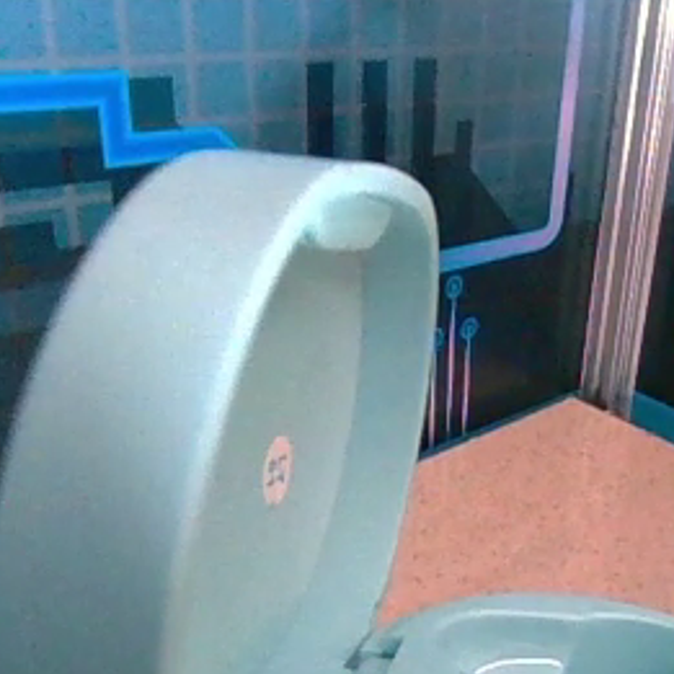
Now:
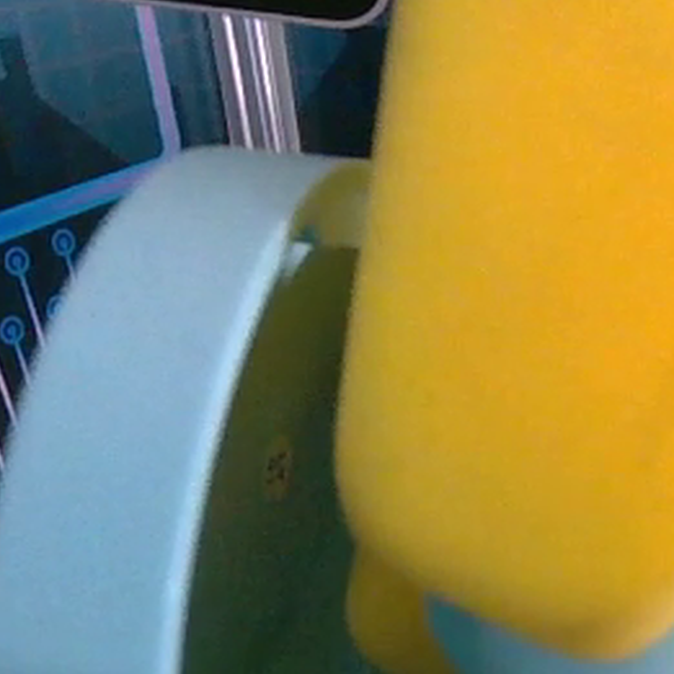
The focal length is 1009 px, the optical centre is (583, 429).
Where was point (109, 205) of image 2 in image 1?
[495, 262]
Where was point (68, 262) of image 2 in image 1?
[453, 302]
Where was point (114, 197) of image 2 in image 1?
[500, 257]
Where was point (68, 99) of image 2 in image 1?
[491, 174]
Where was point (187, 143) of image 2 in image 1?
[567, 221]
